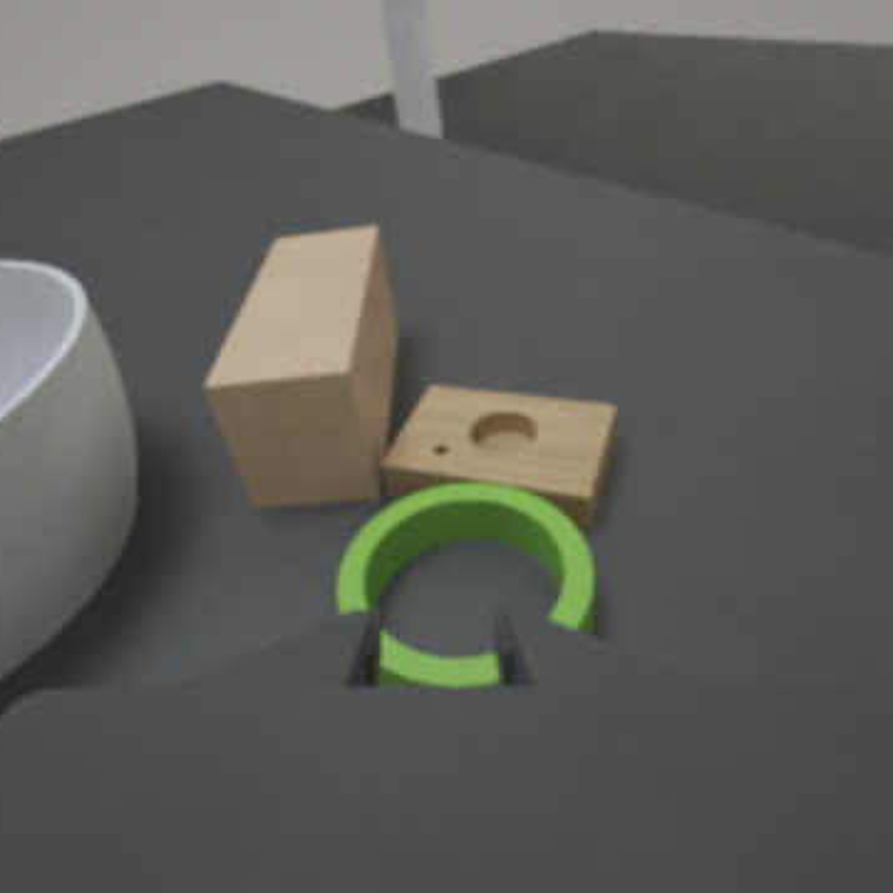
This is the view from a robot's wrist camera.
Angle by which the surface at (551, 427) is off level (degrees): 1°
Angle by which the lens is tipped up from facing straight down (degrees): 51°
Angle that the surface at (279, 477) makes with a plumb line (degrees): 0°
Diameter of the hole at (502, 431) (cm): 3 centimetres
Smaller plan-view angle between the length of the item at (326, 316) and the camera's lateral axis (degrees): 90°
